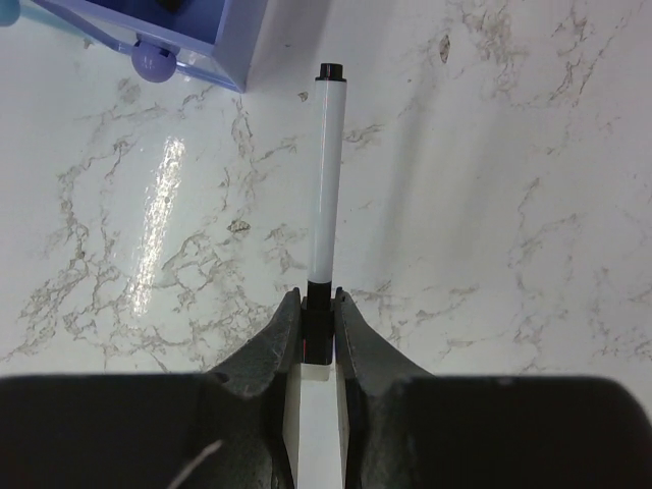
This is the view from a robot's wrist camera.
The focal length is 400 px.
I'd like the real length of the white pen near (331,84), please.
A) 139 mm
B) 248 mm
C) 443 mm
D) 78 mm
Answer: D
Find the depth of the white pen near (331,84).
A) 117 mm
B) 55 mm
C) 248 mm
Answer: A
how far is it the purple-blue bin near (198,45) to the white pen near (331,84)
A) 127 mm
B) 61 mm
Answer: B
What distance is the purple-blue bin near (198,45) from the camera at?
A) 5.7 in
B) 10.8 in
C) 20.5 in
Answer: A
